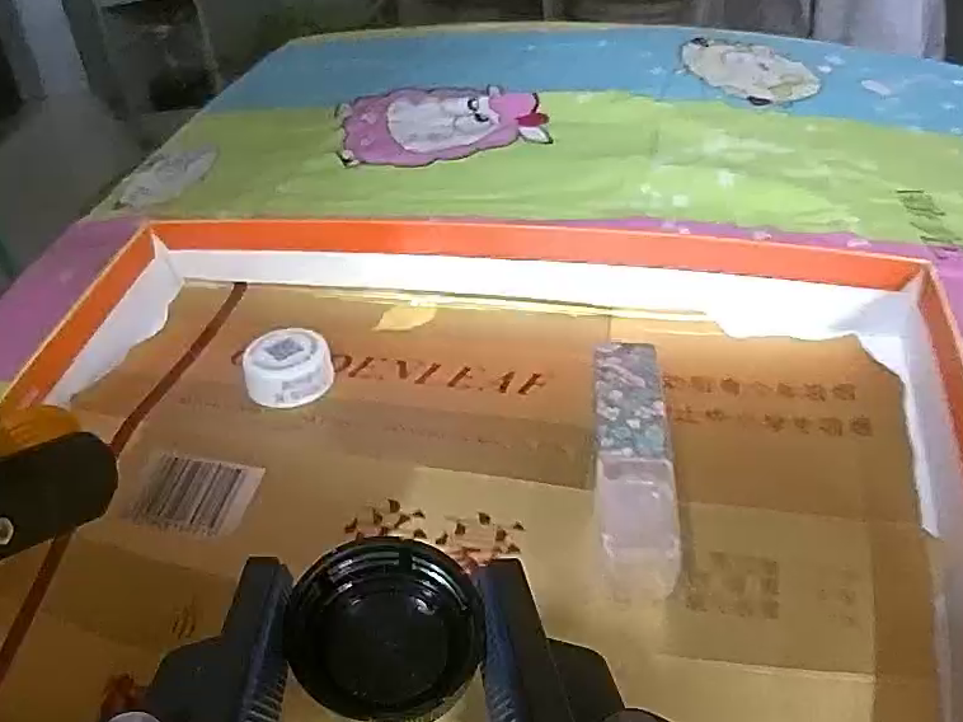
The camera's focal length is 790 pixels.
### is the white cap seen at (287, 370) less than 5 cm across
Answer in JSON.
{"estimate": true}

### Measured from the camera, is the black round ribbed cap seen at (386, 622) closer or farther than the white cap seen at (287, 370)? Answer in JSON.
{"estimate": "closer"}

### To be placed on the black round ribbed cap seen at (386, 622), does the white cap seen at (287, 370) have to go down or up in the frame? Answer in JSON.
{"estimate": "down"}

